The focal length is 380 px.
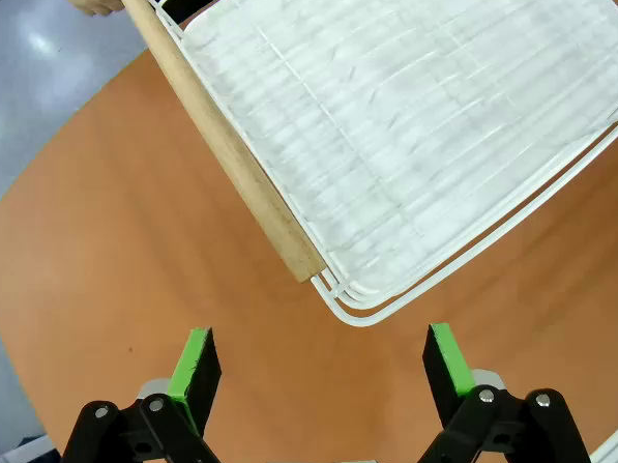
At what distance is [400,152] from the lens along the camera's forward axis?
292 mm

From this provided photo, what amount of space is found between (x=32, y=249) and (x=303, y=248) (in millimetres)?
344

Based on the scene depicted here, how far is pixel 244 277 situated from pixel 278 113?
0.455 feet

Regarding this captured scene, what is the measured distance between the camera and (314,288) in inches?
11.45

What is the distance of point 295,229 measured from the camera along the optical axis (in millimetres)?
162

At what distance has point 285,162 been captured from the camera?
0.300 metres

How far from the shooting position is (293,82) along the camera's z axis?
308 millimetres

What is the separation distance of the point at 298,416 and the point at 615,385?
0.973ft

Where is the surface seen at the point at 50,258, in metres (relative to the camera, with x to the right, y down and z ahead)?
(-0.270, 0.028, 0.326)

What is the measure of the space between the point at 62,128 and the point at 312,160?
0.285 meters

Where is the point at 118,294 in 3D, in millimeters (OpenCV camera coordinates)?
(-175, 58, 311)

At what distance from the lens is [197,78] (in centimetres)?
18.1

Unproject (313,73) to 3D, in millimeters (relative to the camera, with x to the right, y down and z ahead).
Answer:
(3, -138, 308)

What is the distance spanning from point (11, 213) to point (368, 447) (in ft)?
1.465

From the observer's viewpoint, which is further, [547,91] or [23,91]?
[23,91]

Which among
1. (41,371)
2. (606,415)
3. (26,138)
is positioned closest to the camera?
(606,415)

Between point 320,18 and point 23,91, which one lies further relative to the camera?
point 23,91

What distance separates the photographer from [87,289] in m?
0.316

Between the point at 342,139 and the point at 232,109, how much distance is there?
0.100 m

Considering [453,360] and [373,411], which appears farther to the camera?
[373,411]

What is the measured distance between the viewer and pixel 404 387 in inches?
10.73

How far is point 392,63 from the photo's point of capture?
0.301m

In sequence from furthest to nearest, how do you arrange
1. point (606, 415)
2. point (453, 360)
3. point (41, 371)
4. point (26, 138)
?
point (26, 138) > point (41, 371) > point (606, 415) > point (453, 360)
